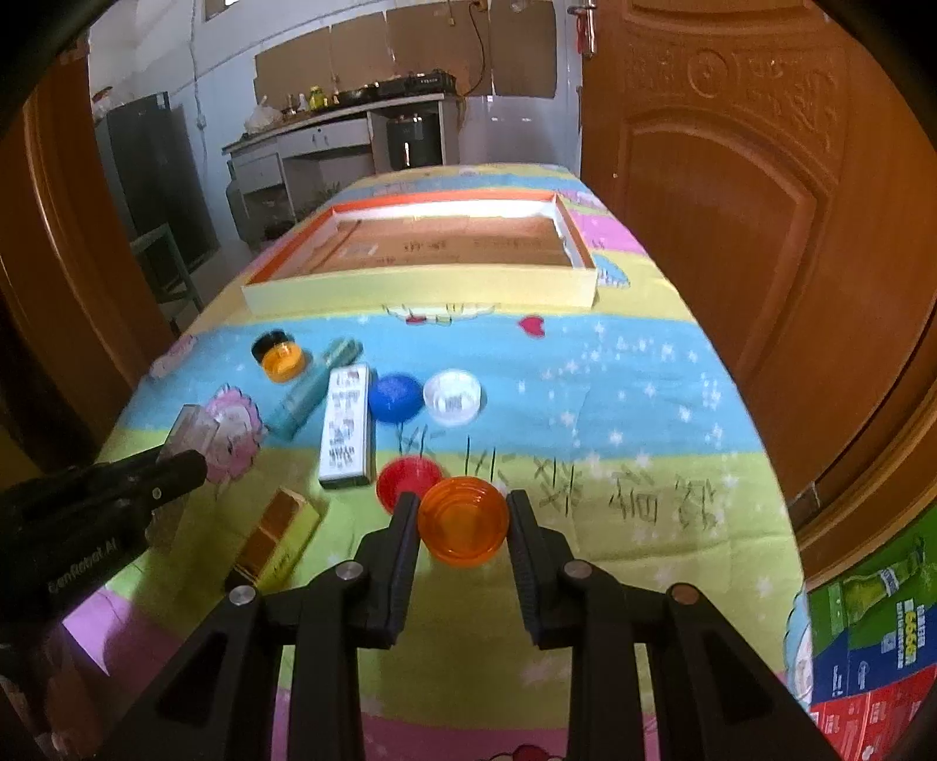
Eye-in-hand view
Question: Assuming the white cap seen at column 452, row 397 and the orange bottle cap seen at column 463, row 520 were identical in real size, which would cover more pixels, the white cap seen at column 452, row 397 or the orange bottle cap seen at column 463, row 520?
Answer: the orange bottle cap

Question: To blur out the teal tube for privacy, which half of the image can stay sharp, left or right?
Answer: right

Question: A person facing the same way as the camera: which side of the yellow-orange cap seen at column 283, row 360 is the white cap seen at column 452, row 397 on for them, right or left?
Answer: right

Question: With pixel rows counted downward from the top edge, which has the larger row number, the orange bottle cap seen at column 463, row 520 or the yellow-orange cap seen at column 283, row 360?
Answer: the orange bottle cap

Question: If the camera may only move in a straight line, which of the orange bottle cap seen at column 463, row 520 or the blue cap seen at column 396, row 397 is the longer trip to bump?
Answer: the blue cap

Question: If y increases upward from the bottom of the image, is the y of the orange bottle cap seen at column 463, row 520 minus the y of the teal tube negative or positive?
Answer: negative

